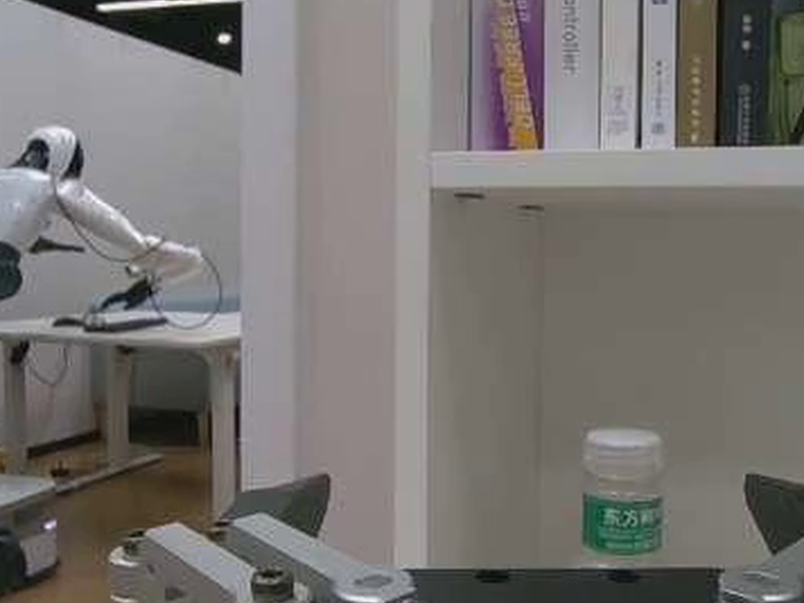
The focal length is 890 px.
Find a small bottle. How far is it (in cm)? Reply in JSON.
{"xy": [622, 529], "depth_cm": 43.3}
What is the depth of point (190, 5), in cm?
626.4
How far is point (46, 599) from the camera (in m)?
2.49
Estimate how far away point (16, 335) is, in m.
3.07
